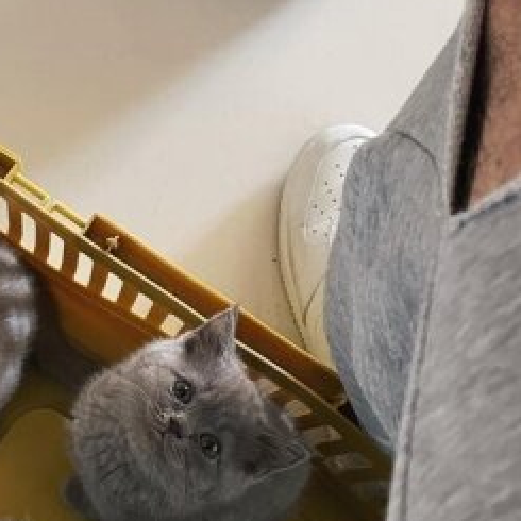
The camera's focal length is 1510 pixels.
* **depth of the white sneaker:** 43.5 inches
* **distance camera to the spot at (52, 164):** 45.3 inches
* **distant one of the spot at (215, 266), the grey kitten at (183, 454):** the spot at (215, 266)
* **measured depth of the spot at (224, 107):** 46.2 inches
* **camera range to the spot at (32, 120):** 45.7 inches
